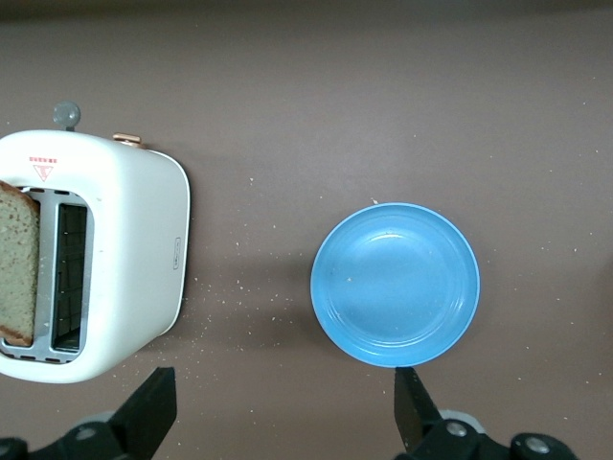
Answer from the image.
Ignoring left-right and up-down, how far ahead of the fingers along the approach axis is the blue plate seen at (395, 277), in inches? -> 11.4 inches.
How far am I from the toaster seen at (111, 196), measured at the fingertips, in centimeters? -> 23.2 centimeters.
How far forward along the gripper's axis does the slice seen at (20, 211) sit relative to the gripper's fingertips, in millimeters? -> 143 millimeters.
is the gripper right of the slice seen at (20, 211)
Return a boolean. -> True
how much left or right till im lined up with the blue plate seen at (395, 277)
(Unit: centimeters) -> 11.4 centimeters to the right.
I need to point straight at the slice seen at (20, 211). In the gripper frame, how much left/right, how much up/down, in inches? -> 8.9 inches to the left, then 2.7 inches up.
